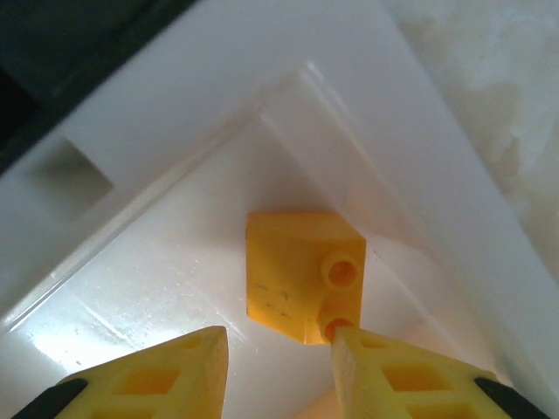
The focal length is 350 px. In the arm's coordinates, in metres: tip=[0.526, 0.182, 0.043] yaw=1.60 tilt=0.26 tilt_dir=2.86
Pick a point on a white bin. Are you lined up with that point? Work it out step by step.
White bin: pixel (175, 113)
Spot straight below the gripper: (280, 332)
Offset right in the image ~ -0.031 m
Offset up in the image ~ 0.062 m
Image right, in the arm's axes = (cos(yaw), sin(yaw)) = (cos(1.60), sin(1.60)) = (-0.029, 1.000)
Image up, in the arm's axes = (-sin(yaw), cos(yaw)) = (-1.000, -0.029)
Move = offset right * image right + offset up * image up = -0.031 * (-0.029, 1.000) + 0.062 * (-1.000, -0.029) = (-0.061, -0.033) m
New position = tip + move = (0.526, 0.182) + (-0.061, -0.033) = (0.465, 0.149) m
Length of the move = sqrt((-0.061)**2 + (-0.033)**2) = 0.069 m
Lined up (within 0.02 m)? 0.069 >= 0.02, so no
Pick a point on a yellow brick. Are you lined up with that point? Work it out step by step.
Yellow brick: pixel (293, 266)
Spot straight below the gripper: (280, 332)
Offset right in the image ~ 0.003 m
Offset up in the image ~ 0.020 m
Image right, in the arm's axes = (cos(yaw), sin(yaw)) = (cos(1.60), sin(1.60)) = (-0.029, 1.000)
Image up, in the arm's axes = (-sin(yaw), cos(yaw)) = (-1.000, -0.029)
Move = offset right * image right + offset up * image up = 0.003 * (-0.029, 1.000) + 0.020 * (-1.000, -0.029) = (-0.020, 0.002) m
New position = tip + move = (0.526, 0.182) + (-0.020, 0.002) = (0.506, 0.184) m
Length of the move = sqrt((-0.020)**2 + 0.002**2) = 0.02010 m
Lined up (within 0.02 m)? 0.02010 >= 0.02, so no
